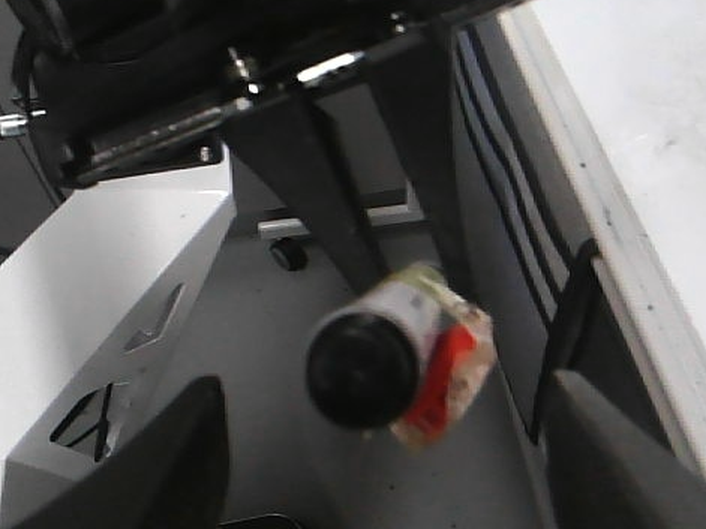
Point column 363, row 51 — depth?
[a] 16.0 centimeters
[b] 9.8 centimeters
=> a
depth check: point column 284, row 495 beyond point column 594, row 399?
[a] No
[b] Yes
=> b
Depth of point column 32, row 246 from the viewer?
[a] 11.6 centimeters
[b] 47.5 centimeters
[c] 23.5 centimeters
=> b
